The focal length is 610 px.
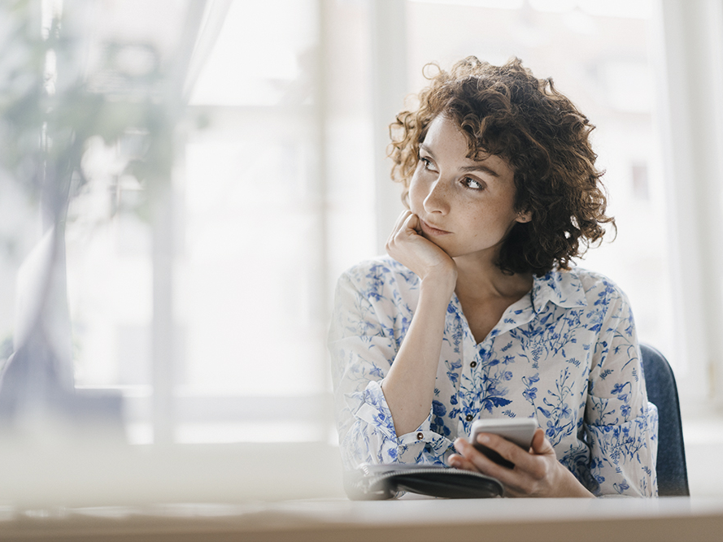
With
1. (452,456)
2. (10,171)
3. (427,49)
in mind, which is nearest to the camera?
(10,171)

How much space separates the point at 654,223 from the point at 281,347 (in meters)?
1.79

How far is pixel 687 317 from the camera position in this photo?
1798 millimetres

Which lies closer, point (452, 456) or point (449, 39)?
point (452, 456)

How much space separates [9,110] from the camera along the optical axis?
33cm

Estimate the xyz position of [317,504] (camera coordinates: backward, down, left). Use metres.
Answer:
(-0.32, 0.12, 0.02)

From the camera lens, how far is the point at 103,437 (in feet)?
1.06

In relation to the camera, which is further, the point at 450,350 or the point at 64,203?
the point at 450,350

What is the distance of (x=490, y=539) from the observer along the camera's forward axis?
1.01ft

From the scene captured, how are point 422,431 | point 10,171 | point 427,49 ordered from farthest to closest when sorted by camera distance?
point 427,49 > point 422,431 > point 10,171

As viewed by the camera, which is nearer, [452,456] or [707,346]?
[452,456]

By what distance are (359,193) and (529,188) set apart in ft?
2.67

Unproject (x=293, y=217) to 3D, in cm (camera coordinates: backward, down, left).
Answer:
(-34, -3, 4)

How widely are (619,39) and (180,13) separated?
5.96 feet

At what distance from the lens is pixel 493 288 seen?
3.93 ft

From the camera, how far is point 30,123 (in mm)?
328

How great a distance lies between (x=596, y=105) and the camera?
183cm

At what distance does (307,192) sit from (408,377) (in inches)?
25.8

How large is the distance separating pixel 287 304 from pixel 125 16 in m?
0.19

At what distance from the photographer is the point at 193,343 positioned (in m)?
0.34

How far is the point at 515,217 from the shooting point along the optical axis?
1.17 meters

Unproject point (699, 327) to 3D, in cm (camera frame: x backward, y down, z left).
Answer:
(-180, 17, -100)

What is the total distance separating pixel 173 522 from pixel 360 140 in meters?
0.24
